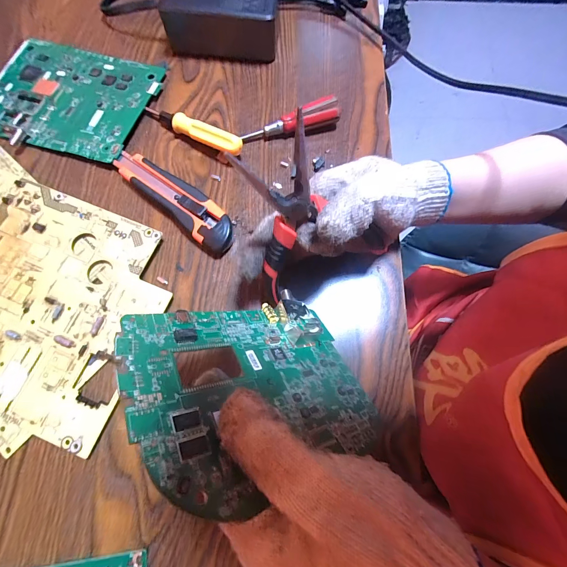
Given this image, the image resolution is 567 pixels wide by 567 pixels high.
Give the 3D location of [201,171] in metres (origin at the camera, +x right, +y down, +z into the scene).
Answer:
(-0.087, -0.121, 0.318)

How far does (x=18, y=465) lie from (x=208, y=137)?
13.02 inches

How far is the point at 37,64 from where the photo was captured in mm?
351

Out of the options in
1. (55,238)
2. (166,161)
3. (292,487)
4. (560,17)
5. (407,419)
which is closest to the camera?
(292,487)

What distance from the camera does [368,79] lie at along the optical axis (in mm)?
358

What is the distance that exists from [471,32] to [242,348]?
6.034ft

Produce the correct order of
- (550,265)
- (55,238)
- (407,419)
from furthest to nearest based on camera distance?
(55,238), (407,419), (550,265)

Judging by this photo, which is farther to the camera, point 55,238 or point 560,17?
point 560,17

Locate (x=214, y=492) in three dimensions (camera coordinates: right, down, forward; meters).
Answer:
(-0.030, 0.090, 0.128)

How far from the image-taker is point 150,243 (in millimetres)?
282

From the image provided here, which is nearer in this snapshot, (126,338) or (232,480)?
(232,480)

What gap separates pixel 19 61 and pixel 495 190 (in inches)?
21.23

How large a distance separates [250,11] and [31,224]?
1.035 feet

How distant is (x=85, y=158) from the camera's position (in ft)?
1.03

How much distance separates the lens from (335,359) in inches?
9.16

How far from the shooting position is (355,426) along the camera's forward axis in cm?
19.1

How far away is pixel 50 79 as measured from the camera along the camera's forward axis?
13.53 inches

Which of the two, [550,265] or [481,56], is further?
[481,56]

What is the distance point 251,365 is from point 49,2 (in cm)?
54.7

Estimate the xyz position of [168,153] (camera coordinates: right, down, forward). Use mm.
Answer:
(-126, -142, 325)

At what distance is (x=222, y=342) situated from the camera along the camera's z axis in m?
0.19

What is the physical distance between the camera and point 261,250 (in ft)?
0.73

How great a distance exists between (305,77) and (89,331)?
1.200 feet
